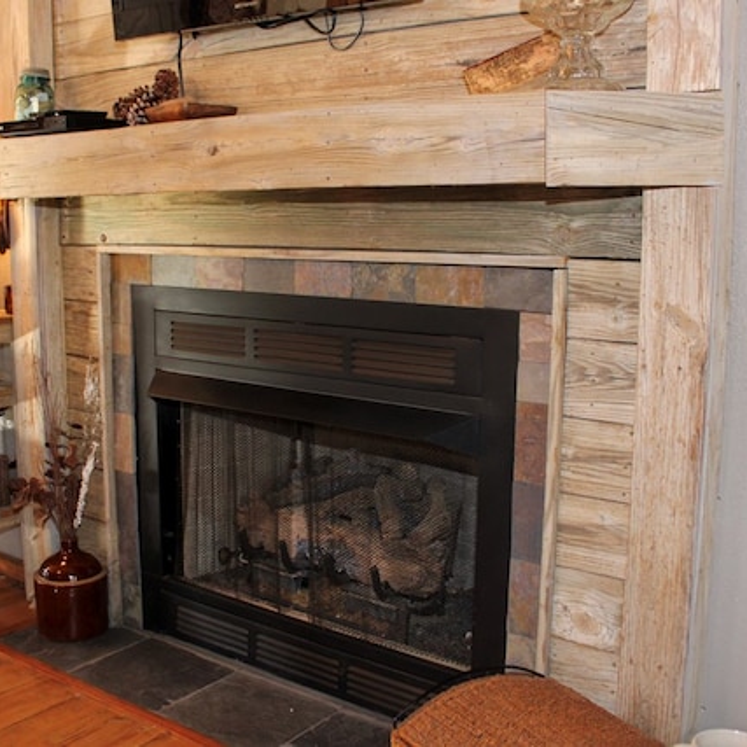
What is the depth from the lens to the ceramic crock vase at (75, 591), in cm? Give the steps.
Edges: (72, 540), (72, 642)
True size across the view ~ 27.6 cm
Size in the image = 642 - 540 = 102 px
Focal length ~ 1000 px
Distance = focal length * true size / size in the image = 1000 * 27.6 / 102 = 270.6 cm
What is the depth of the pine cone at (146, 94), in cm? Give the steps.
Edges: (113, 118), (177, 74)
True size across the view ~ 17.5 cm
Size in the image = sqrt((177 - 113)**2 + (118 - 74)**2) = 78 px
Distance = focal length * true size / size in the image = 1000 * 17.5 / 78 = 224.4 cm
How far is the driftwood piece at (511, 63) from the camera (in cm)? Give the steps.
Edges: (466, 89), (559, 48)
True size across the view ~ 18.3 cm
Size in the image = sqrt((559 - 466)**2 + (89 - 48)**2) = 102 px
Distance = focal length * true size / size in the image = 1000 * 18.3 / 102 = 179.4 cm
